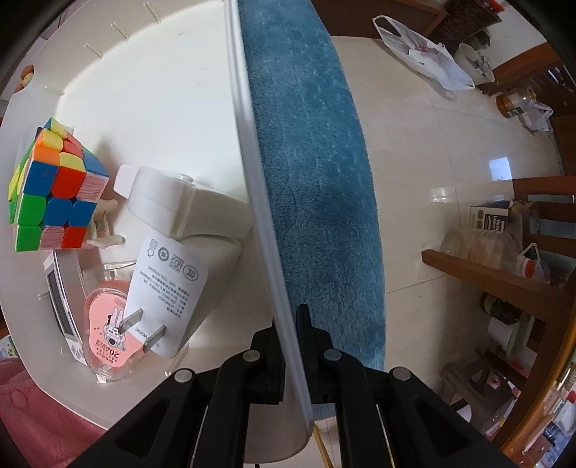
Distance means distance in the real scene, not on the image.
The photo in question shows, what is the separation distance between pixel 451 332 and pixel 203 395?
1.241m

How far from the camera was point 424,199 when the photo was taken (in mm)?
759

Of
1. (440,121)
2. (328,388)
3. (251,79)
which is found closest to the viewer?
(328,388)

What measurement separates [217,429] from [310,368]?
4.2cm

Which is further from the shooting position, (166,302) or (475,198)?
(475,198)

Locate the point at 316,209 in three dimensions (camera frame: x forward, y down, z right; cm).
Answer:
(11.6, -2.4, 1.3)

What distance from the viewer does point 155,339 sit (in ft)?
0.253

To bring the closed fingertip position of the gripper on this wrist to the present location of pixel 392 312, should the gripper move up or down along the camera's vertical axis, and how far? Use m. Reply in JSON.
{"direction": "down", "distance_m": 0.207}

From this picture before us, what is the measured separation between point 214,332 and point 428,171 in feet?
3.104

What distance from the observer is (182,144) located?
11.5cm

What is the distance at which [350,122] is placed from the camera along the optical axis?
0.110 meters

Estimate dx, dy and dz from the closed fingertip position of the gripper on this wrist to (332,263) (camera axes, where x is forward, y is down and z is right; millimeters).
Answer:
(-8, -32, 22)

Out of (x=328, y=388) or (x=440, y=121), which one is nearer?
(x=328, y=388)

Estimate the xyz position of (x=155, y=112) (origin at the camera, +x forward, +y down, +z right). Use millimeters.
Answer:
(110, -99, -96)

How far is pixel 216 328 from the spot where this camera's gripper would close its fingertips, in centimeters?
5.5

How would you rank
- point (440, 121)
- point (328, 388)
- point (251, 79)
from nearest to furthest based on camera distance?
point (328, 388)
point (251, 79)
point (440, 121)

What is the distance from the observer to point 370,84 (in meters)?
0.673

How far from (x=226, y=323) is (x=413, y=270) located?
85.9 cm

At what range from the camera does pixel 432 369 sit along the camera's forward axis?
919 millimetres

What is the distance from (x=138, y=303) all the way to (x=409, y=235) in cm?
88.3

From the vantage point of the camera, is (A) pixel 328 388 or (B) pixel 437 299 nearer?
(A) pixel 328 388

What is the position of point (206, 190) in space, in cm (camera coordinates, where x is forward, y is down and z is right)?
(7.7, -2.4, -3.2)

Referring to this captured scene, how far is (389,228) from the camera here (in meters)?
0.772

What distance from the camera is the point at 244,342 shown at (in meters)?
0.141

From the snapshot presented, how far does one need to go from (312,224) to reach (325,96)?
7.9 cm

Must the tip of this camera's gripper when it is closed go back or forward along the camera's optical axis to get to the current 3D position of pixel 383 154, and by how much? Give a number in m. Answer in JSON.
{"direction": "forward", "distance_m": 0.595}

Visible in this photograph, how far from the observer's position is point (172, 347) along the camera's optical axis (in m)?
0.081
